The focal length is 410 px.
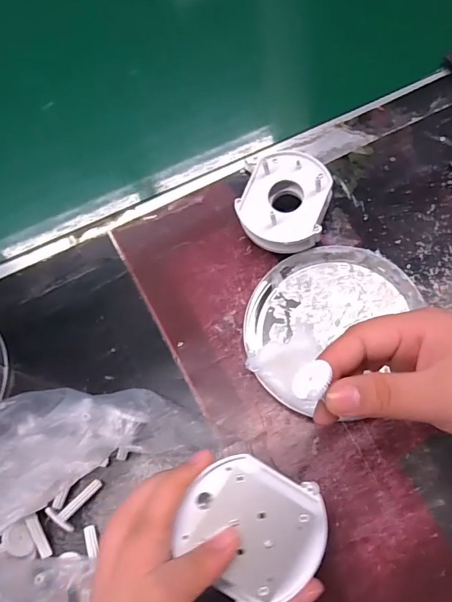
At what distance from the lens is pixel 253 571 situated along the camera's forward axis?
0.159 meters

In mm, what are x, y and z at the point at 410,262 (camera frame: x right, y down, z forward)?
(145, -29, 307)

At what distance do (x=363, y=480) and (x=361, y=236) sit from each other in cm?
18.7

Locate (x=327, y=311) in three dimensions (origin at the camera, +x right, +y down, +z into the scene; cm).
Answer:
(7.7, 0.9, 30.1)

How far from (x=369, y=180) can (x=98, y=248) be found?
0.734 feet

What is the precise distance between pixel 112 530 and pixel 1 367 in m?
0.179

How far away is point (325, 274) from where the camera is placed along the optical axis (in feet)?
1.027

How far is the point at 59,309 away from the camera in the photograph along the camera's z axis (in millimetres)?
342

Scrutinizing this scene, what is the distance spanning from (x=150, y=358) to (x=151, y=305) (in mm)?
41

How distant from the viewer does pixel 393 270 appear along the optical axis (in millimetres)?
294

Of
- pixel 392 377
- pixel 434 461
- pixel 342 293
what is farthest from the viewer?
pixel 342 293

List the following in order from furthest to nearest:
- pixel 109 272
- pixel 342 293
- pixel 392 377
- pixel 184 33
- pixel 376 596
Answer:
1. pixel 184 33
2. pixel 109 272
3. pixel 342 293
4. pixel 376 596
5. pixel 392 377

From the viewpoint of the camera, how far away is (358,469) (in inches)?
9.70

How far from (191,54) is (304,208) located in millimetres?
588

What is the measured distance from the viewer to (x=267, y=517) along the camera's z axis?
16.8 centimetres

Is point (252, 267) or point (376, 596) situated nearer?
point (376, 596)

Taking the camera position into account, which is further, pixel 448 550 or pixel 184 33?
pixel 184 33

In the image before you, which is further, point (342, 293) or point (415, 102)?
point (415, 102)

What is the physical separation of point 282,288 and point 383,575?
0.685ft

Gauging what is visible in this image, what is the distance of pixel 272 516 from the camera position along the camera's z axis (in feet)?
0.553

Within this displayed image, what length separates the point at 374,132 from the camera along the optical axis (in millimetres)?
366

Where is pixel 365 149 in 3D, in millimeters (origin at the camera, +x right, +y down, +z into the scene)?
(122, -125, 359)

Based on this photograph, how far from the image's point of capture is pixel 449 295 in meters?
0.289
